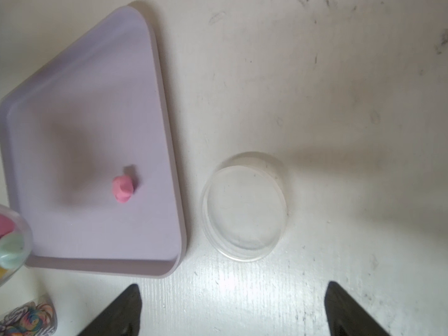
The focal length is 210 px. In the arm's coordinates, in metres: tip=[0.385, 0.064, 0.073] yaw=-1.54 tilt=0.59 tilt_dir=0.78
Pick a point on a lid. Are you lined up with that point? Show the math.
Lid: pixel (244, 207)
Going straight down, the gripper lands at: (263, 249)
Offset right in the image: about -0.016 m
Offset up in the image: about 0.027 m
Image right, in the arm's axes = (cos(yaw), sin(yaw)) = (cos(-1.54), sin(-1.54)) = (0.031, -1.000)
Image up, in the arm's axes = (-sin(yaw), cos(yaw)) = (1.000, 0.031)
Move = offset right * image right + offset up * image up = -0.016 * (0.031, -1.000) + 0.027 * (1.000, 0.031) = (0.027, 0.017) m
Target = tip + move = (0.385, 0.064) + (0.027, 0.017) = (0.412, 0.081) m
Distance to move = sqrt(0.027^2 + 0.017^2) = 0.032 m
Lined up (within 0.02 m)? 0.032 >= 0.02, so no
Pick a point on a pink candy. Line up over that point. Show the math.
Pink candy: pixel (123, 187)
Going straight down, the gripper lands at: (263, 249)
Offset right in the image: about -0.130 m
Offset up in the image: about 0.037 m
Image right, in the arm's axes = (cos(yaw), sin(yaw)) = (cos(-1.54), sin(-1.54)) = (0.031, -1.000)
Image up, in the arm's axes = (-sin(yaw), cos(yaw)) = (1.000, 0.031)
Move = offset right * image right + offset up * image up = -0.130 * (0.031, -1.000) + 0.037 * (1.000, 0.031) = (0.033, 0.131) m
Target = tip + move = (0.385, 0.064) + (0.033, 0.131) = (0.418, 0.195) m
Distance to move = sqrt(0.033^2 + 0.131^2) = 0.135 m
Lined up before the move (within 0.02 m)? 0.135 >= 0.02, so no
